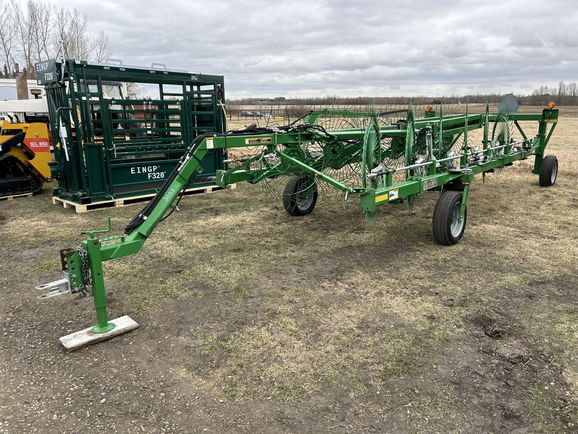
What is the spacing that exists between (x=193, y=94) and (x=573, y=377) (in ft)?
25.7

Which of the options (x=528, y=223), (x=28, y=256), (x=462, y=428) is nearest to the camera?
(x=462, y=428)

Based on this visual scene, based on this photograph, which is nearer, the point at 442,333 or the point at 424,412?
the point at 424,412

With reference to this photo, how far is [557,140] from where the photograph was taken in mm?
16578

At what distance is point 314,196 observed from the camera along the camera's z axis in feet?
23.3

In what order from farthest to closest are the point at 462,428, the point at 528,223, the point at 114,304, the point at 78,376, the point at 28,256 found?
1. the point at 528,223
2. the point at 28,256
3. the point at 114,304
4. the point at 78,376
5. the point at 462,428

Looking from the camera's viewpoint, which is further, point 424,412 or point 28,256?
point 28,256

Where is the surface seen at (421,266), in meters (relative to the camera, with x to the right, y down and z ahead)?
(1.49, 0.55, 4.77)

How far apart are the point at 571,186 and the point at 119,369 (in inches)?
366

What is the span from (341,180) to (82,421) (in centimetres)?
391

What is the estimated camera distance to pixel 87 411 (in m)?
2.54

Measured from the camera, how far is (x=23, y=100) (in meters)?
13.3

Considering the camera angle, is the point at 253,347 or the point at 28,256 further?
the point at 28,256

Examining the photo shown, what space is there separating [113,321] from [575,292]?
13.8 ft

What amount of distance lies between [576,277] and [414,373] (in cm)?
264

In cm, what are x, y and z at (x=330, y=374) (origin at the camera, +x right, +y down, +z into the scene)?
(28, 106, 286)

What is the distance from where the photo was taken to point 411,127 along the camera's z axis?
5168mm

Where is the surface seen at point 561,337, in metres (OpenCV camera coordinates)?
(2.10, 0.92, 3.28)

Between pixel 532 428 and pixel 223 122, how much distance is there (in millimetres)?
8076

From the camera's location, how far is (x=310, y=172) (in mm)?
5137

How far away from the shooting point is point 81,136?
23.9 feet

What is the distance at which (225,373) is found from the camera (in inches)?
114

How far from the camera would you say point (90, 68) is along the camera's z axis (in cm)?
716
